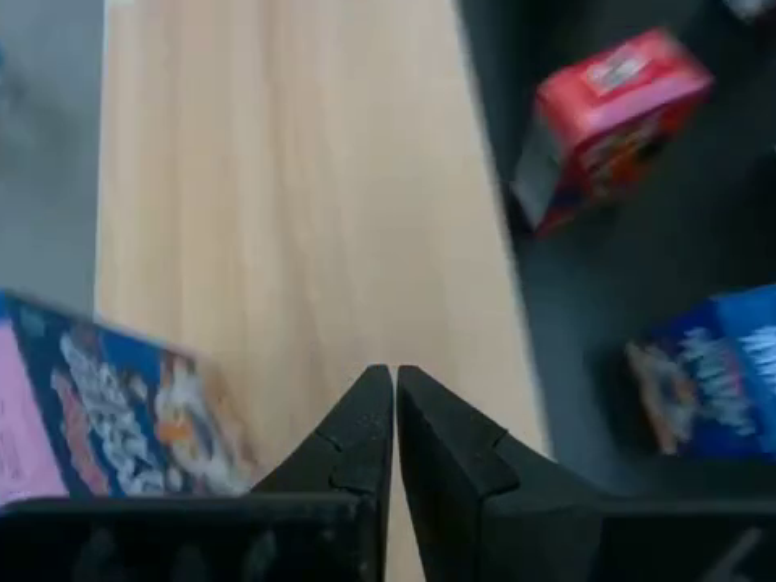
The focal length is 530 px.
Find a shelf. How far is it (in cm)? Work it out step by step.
Position in the image: (295, 194)
Edge pixels: (98, 240), (503, 216)
Apparent size = sqrt((503 - 98)**2 + (240 - 216)**2) = 406 px
True size ~ 19.5 cm
Depth = focal length * true size / apparent size = 530 * 19.5 / 406 = 25.5 cm
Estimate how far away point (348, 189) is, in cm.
25.0
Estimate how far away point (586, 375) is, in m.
0.348
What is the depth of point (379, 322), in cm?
23.0
